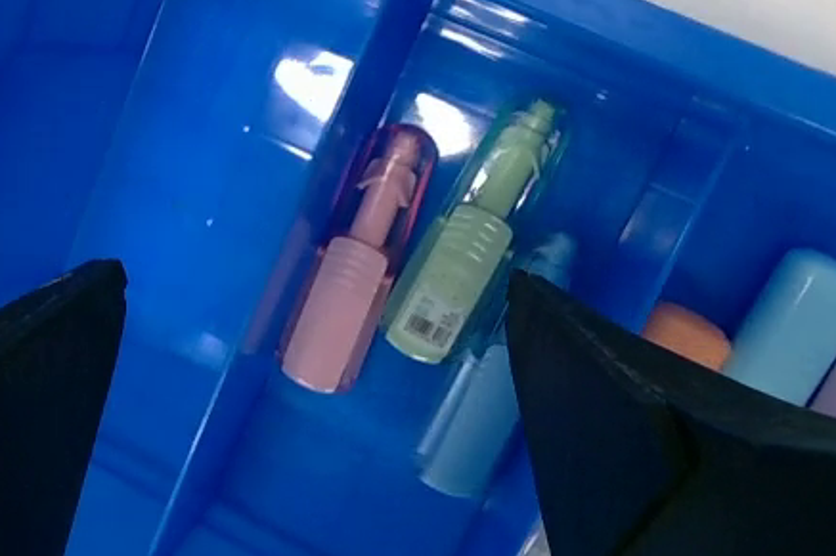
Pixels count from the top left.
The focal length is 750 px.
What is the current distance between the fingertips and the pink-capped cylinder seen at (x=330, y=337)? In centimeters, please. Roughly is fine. Approx. 9 cm
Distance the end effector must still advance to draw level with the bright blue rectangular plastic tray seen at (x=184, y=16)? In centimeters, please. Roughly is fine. Approx. 12 cm
